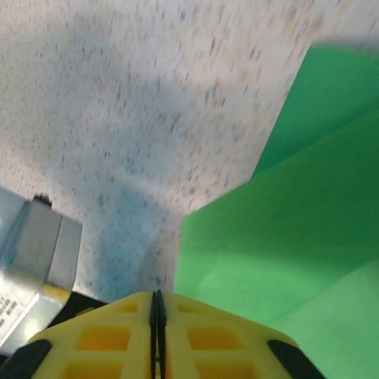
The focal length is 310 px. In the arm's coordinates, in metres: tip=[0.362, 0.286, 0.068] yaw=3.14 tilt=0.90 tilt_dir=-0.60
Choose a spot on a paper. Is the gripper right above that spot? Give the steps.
Paper: pixel (294, 238)
Going straight down, the gripper lands at: (237, 278)
Gap right in the picture: about 0.021 m
Gap up in the picture: about 0.018 m
Picture right, in the arm's axes = (cos(yaw), sin(yaw)) = (cos(3.14), sin(3.14)) = (-1.000, 0.002)
Picture up, in the arm's axes = (-sin(yaw), cos(yaw)) = (-0.002, -1.000)
Move = gap right * picture right + gap up * picture up = 0.021 * (-1.000, 0.002) + 0.018 * (-0.002, -1.000) = (-0.021, -0.018) m
Goal = tip + move = (0.362, 0.286) + (-0.021, -0.018) = (0.341, 0.268) m
Length of the move = sqrt((-0.021)^2 + (-0.018)^2) = 0.028 m
Lined up (within 0.02 m)? 0.028 >= 0.02, so no
